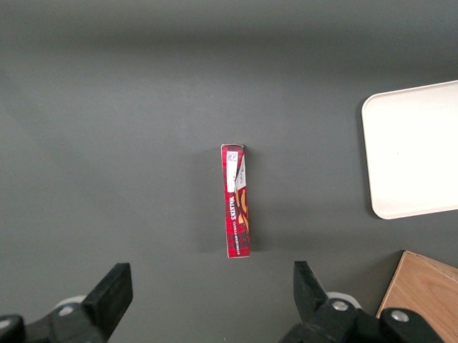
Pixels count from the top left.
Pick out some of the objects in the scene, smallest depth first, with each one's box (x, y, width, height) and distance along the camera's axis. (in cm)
1. red snack box: [221, 144, 29, 114], 50.3 cm
2. brown wooden block: [377, 252, 81, 91], 51.9 cm
3. white plastic tray: [362, 81, 96, 138], 57.8 cm

